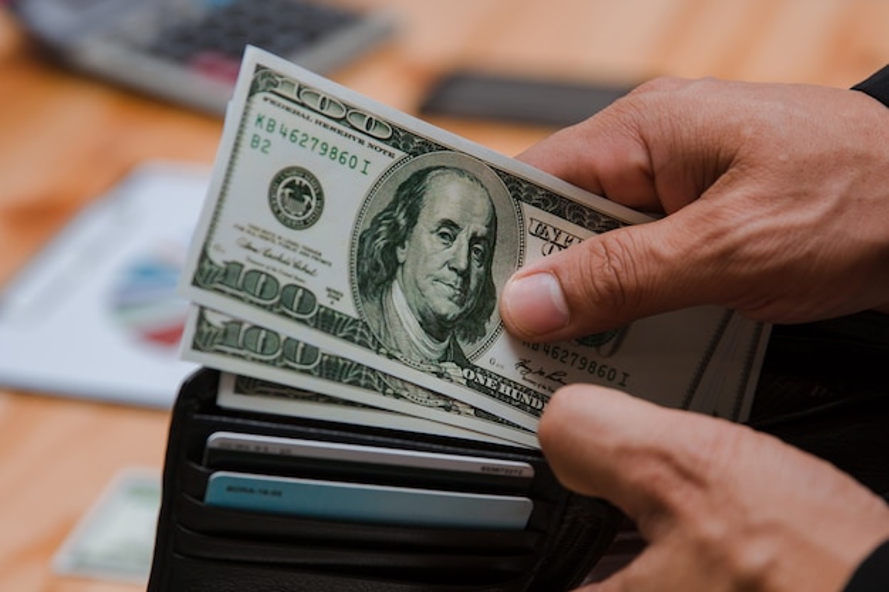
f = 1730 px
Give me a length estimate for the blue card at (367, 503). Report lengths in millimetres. 81 millimetres
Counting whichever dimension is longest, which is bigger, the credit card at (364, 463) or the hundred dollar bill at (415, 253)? the hundred dollar bill
